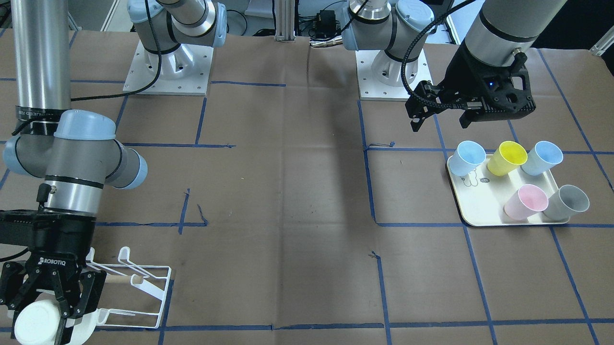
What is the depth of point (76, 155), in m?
0.480
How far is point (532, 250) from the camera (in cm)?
85.5
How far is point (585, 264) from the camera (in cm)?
83.9
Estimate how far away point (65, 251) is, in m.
0.463
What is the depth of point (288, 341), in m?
0.719
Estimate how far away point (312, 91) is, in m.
1.089
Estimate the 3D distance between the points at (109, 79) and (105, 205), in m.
0.463
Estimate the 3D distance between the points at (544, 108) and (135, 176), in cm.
121.0
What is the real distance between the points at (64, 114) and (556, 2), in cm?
64.0
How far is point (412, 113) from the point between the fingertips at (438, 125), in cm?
9.0
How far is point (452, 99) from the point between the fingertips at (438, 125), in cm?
9.1
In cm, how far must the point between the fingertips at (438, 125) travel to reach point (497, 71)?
17.2
